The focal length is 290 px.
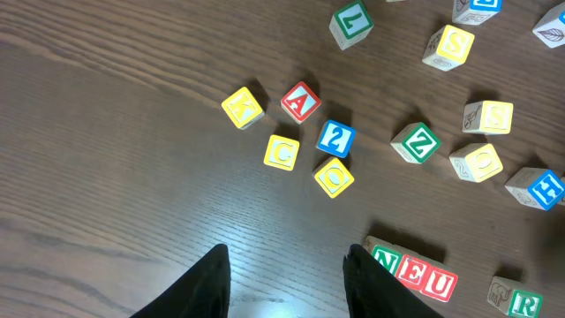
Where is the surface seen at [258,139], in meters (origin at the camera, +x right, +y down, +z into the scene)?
(-0.028, -0.022, 0.310)

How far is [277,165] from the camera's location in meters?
0.281

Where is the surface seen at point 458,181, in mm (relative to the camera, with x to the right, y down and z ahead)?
(189, 24, 309)

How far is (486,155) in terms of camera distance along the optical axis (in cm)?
27.8

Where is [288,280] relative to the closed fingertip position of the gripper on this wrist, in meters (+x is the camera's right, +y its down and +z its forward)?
(0.005, 0.101, 0.222)

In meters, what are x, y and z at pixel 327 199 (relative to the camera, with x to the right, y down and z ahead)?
(0.046, 0.043, 0.312)

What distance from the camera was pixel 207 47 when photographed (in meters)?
0.305

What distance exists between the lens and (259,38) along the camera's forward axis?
30.4 centimetres

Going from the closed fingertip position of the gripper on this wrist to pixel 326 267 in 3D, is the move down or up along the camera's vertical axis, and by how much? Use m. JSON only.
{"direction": "down", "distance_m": 0.085}

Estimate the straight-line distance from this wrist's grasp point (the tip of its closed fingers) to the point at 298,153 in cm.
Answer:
21.9

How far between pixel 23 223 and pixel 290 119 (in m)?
0.320

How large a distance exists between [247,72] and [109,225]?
227 millimetres

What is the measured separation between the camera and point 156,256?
31.7 cm

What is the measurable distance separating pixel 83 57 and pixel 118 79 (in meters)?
0.045

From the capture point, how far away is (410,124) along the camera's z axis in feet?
0.974

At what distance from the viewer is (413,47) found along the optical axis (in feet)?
0.995

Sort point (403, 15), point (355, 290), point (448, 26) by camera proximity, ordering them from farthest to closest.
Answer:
point (403, 15)
point (448, 26)
point (355, 290)

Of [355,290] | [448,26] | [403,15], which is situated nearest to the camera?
[355,290]

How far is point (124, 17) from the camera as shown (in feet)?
0.998

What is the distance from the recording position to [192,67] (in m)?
0.306

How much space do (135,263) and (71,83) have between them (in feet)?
0.688

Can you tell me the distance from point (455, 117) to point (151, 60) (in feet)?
1.089

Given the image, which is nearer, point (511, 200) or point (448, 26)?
point (448, 26)

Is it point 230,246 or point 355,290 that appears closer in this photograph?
point 355,290

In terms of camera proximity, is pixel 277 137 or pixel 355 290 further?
pixel 277 137

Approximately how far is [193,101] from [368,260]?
27.4 cm

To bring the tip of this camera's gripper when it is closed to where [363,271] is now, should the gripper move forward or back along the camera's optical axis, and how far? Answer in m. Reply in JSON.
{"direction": "back", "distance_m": 0.021}
